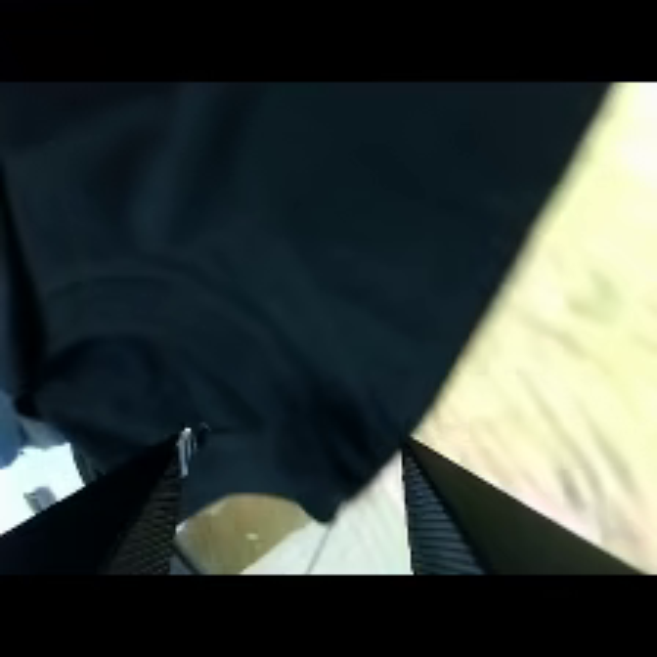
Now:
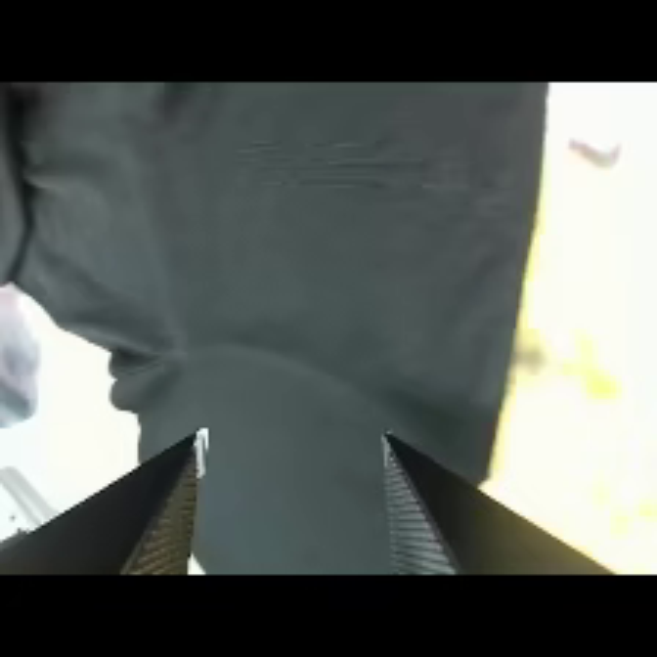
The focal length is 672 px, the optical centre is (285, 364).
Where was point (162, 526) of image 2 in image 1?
on the gripper
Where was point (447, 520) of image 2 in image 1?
on the gripper
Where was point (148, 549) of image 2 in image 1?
on the gripper
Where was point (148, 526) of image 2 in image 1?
on the gripper
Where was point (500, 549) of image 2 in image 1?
on the gripper
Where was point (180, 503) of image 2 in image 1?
on the gripper
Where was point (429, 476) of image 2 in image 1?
on the gripper
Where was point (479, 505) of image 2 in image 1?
on the gripper
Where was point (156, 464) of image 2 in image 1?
on the gripper
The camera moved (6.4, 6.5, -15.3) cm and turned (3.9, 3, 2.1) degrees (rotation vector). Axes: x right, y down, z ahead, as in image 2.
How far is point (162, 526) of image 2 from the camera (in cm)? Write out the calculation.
In image 1: it moves with the camera, so can't triangulate
Estimated depth ≈ 13.2 cm
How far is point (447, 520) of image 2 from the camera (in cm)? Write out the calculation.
In image 1: it moves with the camera, so can't triangulate
Estimated depth ≈ 12.1 cm
